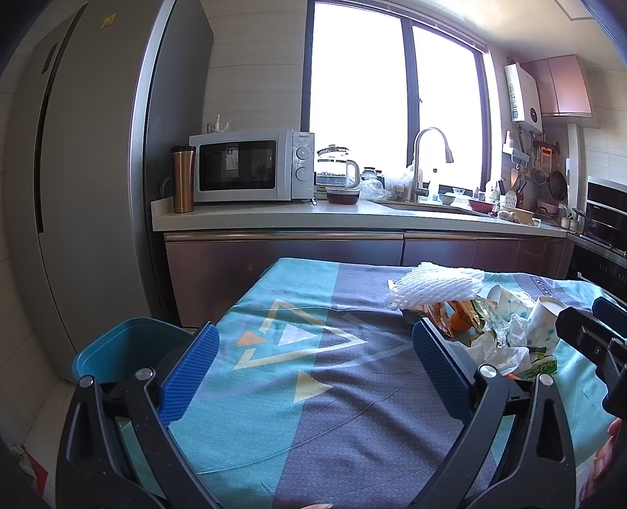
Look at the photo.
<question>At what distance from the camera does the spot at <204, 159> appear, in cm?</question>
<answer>about 72.7cm</answer>
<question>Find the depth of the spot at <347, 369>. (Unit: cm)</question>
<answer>about 21.9cm</answer>
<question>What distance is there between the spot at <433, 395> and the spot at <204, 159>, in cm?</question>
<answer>about 86.9cm</answer>
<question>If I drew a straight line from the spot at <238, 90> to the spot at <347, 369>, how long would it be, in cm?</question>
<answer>about 125.4cm</answer>
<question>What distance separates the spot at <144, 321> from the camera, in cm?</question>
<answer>about 34.3cm</answer>
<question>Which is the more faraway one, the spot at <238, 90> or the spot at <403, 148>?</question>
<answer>the spot at <403, 148></answer>
